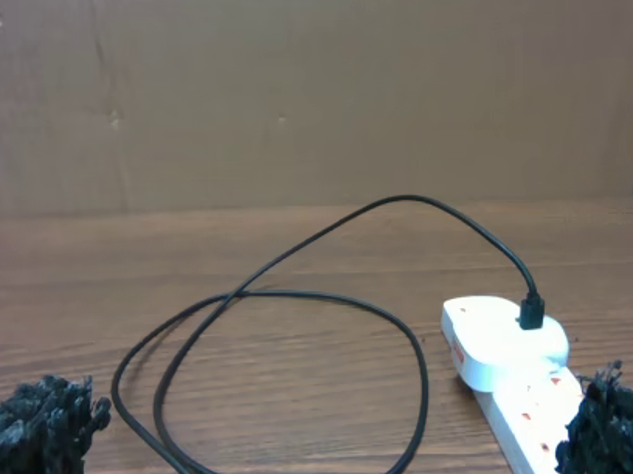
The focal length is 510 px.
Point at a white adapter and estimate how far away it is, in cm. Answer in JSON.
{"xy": [508, 358], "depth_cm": 30.6}
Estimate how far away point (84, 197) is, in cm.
61.0
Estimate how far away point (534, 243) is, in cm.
54.8
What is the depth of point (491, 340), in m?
0.316
